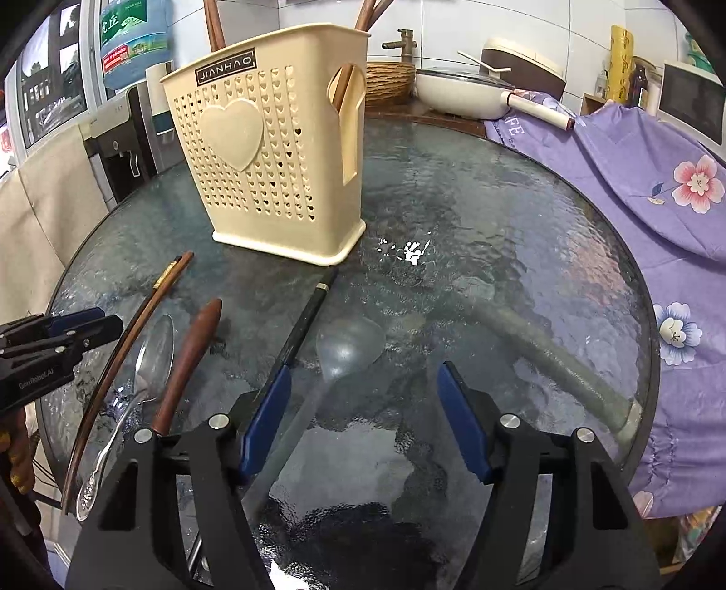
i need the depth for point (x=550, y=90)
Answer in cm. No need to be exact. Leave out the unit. 56
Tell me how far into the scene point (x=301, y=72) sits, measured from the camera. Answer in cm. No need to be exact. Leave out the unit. 10
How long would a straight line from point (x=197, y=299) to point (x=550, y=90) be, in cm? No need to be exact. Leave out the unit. 104
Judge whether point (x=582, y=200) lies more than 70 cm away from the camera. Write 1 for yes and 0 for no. 0
